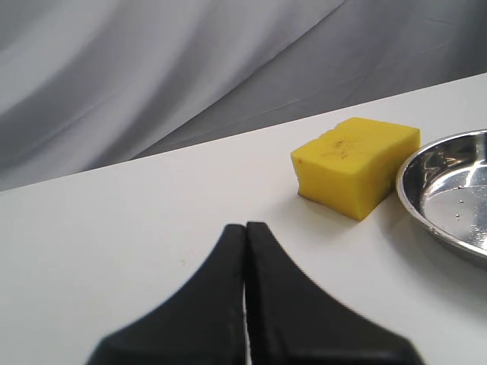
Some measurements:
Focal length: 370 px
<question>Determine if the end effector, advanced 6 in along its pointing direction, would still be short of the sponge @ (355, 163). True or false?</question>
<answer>True.</answer>
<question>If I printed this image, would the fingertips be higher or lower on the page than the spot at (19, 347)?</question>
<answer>Higher.</answer>
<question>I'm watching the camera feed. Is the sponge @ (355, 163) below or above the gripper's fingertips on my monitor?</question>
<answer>Above.</answer>
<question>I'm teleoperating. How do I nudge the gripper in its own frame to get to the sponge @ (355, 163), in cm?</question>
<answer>11.7 cm to the right / 6.5 cm down / 26.9 cm forward.</answer>
